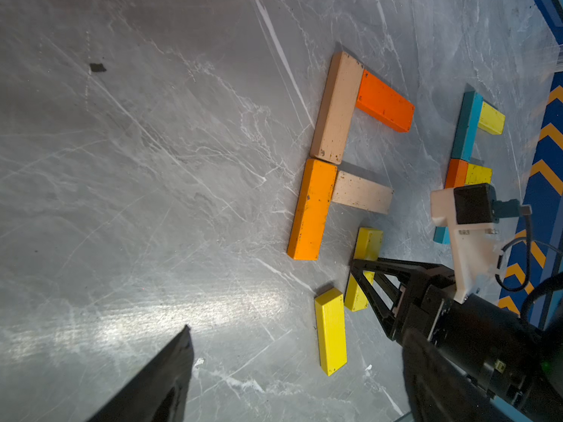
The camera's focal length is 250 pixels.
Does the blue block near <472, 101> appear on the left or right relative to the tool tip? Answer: right
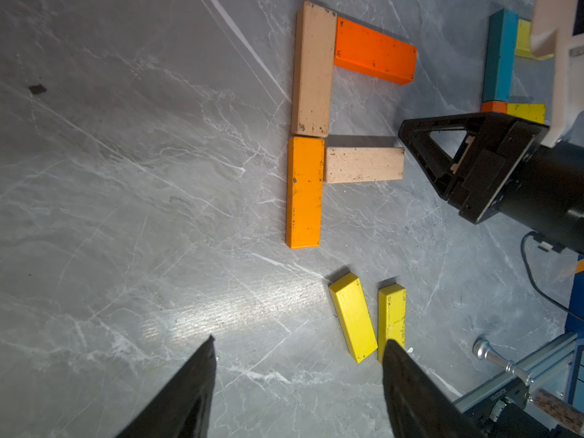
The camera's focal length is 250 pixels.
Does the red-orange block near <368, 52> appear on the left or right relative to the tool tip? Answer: right
